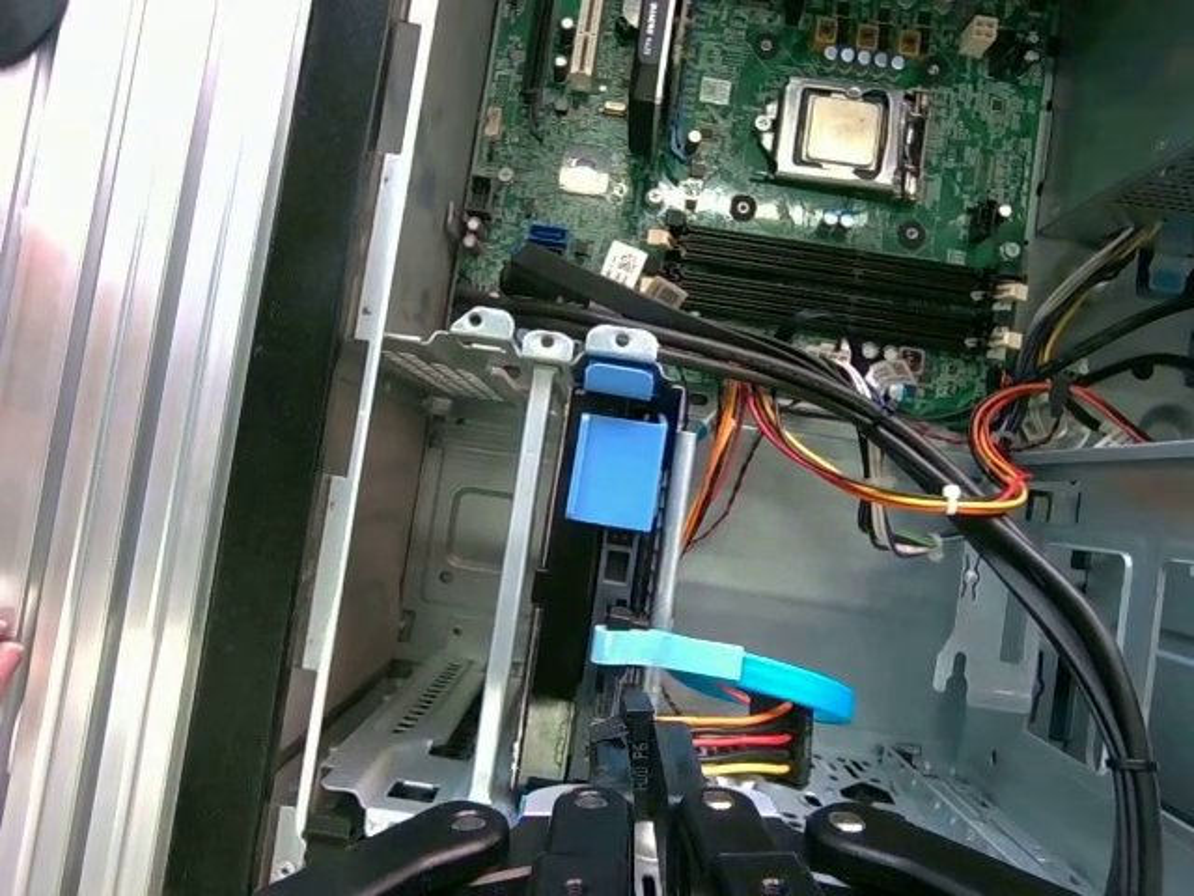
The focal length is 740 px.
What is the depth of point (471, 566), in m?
0.330
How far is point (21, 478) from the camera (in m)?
0.338
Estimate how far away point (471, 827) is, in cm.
10.3
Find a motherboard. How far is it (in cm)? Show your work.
Location: (806, 172)
Opposite edges: (475, 150), (1033, 214)
Size in the image = sqrt((1033 - 475)**2 + (214 - 150)**2) = 562 px
True size ~ 24.9 cm
Distance from the camera = focal length * true size / size in the image = 740 * 24.9 / 562 = 32.8 cm
